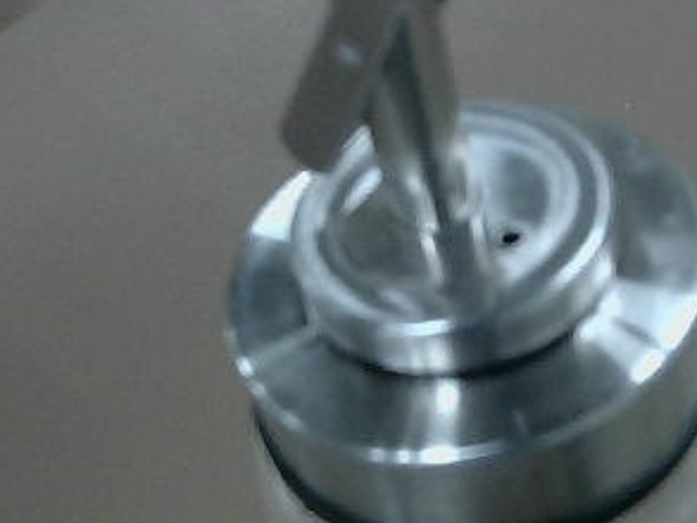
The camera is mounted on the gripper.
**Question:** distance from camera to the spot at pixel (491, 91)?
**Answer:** Roughly 0.389 m from the viewpoint.

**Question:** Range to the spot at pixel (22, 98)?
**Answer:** Roughly 0.456 m from the viewpoint.

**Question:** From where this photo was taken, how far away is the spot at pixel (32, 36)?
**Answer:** It's about 0.485 m away.

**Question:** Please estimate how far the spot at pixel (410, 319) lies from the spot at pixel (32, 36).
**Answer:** roughly 0.420 m

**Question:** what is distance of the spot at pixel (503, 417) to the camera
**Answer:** Close to 0.099 m.

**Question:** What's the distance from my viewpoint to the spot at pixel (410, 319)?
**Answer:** Somewhere near 0.101 m.

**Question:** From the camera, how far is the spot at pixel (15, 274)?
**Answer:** The spot at pixel (15, 274) sits about 0.385 m away.

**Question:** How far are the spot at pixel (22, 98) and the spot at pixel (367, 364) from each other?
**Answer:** That's roughly 0.383 m.

